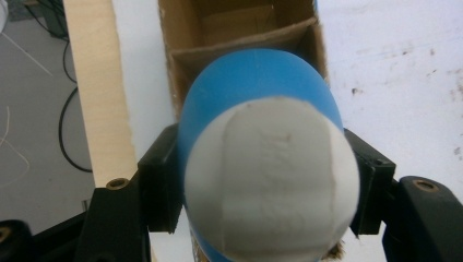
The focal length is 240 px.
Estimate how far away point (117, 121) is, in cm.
35.4
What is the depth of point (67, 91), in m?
1.096
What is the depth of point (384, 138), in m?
0.298
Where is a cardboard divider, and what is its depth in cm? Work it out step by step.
Location: (240, 42)
Endpoints: (167, 60), (321, 37)
Size in pixels = sqrt((321 - 167)^2 + (60 - 37)^2) = 156 px
Physical size: about 9.8 cm
Depth = focal length * physical size / size in pixels = 240 * 9.8 / 156 = 15.1 cm
